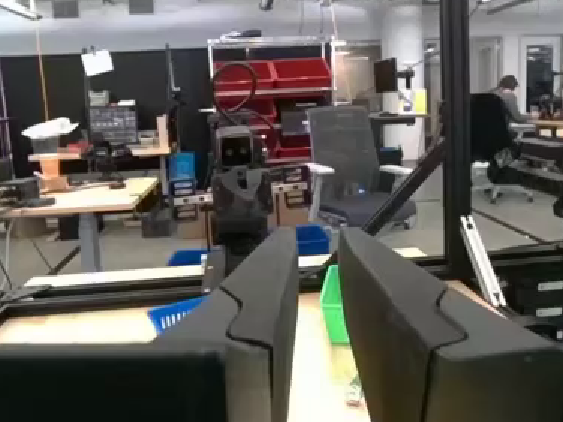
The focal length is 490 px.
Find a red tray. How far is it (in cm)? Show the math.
Location: (300, 74)
Edge pixels: (275, 74), (330, 71)
Span in the image = √((330 - 275)² + (74 - 71)²) = 55 px
Actual span ≈ 49.1 cm
Depth = focal length · actual span / span in the image = 490 · 49.1 / 55 = 437.4 cm
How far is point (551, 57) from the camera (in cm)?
457.6
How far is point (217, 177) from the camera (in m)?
0.60
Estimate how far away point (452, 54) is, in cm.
72.2
